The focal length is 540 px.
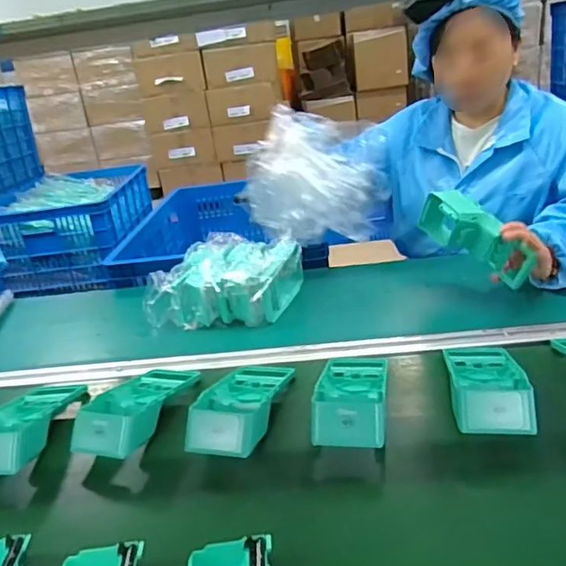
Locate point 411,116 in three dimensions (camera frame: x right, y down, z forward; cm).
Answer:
(29.0, -37.5, 121.1)

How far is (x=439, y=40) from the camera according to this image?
104.4 centimetres

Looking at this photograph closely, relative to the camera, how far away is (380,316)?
3.569 feet

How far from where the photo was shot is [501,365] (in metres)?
0.692

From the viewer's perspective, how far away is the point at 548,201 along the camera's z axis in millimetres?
1036

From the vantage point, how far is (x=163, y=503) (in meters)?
0.555

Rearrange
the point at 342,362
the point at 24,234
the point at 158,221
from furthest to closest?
the point at 24,234 > the point at 158,221 > the point at 342,362

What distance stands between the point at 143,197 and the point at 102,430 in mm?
1837

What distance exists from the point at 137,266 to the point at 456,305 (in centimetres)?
65.6

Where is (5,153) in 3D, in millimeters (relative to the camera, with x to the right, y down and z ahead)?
(-1154, -538, 2231)

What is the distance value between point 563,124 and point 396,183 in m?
0.349

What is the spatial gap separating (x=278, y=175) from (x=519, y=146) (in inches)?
18.87

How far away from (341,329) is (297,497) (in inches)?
22.29

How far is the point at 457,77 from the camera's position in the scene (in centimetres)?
105.2

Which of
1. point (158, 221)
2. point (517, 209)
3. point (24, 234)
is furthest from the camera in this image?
point (24, 234)

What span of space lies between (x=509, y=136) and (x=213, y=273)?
25.49 inches

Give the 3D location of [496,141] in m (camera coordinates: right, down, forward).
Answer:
(0.421, -0.279, 1.060)

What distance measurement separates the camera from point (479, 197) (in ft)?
3.549

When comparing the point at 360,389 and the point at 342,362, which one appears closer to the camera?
the point at 360,389

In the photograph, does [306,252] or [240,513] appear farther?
[306,252]

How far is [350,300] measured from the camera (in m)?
1.103

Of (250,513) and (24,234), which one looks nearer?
(250,513)

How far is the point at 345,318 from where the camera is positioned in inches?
43.85
